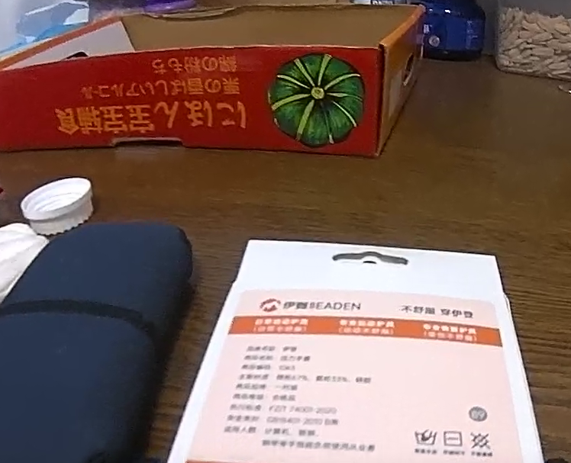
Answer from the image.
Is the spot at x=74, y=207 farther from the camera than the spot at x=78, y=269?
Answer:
Yes.
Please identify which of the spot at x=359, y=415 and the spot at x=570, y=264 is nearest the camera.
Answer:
spot at x=359, y=415
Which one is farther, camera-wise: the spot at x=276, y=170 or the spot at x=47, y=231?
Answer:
spot at x=276, y=170
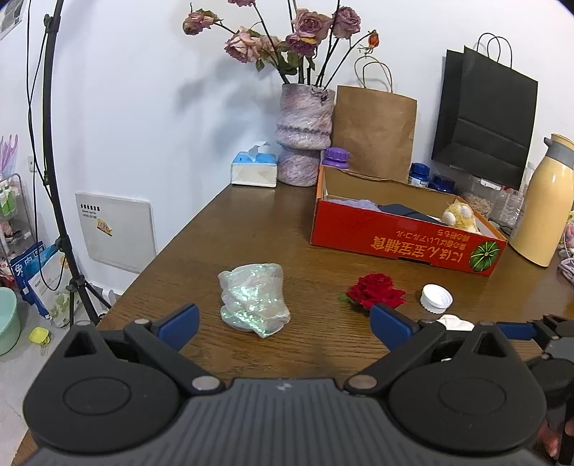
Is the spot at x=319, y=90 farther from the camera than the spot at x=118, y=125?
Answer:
No.
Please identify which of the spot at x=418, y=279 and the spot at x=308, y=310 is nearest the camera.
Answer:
spot at x=308, y=310
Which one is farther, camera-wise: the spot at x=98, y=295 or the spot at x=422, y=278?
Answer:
spot at x=98, y=295
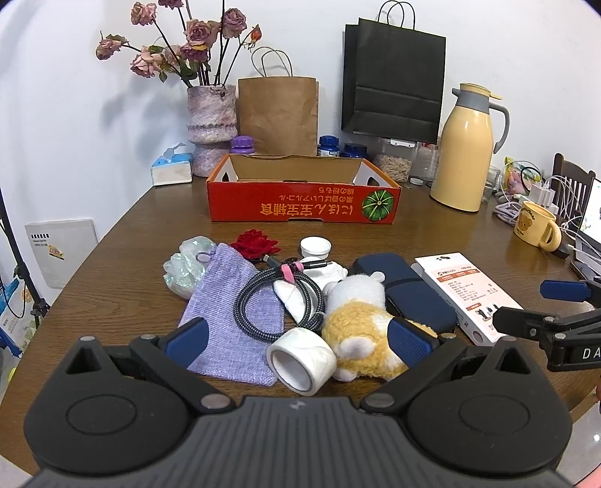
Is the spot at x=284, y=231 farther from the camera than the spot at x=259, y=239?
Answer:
Yes.
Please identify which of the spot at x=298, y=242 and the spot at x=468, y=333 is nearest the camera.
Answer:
spot at x=468, y=333
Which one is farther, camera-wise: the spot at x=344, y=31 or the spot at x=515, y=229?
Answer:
spot at x=344, y=31
